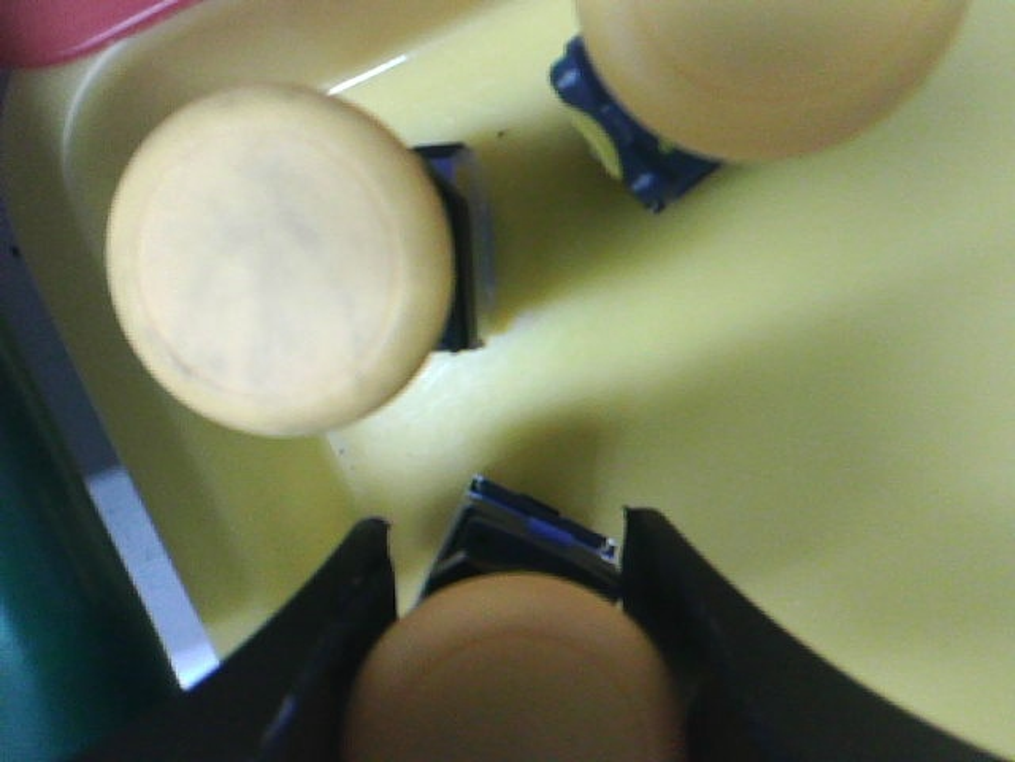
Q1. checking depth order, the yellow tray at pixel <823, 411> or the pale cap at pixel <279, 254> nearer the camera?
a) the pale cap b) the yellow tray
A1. a) the pale cap

